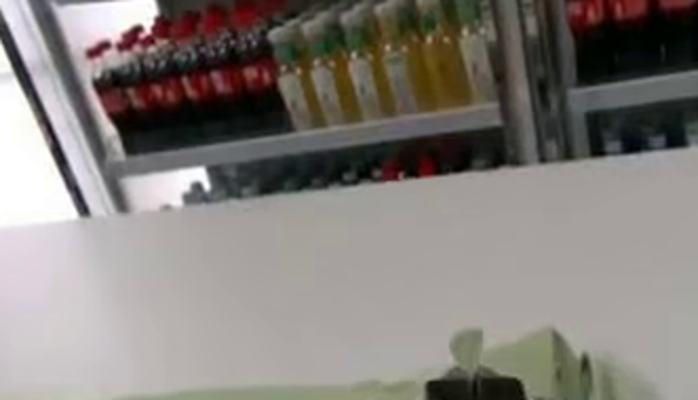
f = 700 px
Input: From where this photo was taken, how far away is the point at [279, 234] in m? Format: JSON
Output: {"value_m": 0.683}
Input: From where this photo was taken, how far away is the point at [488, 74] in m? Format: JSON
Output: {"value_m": 1.173}
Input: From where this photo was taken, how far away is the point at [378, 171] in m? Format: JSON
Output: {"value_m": 1.467}
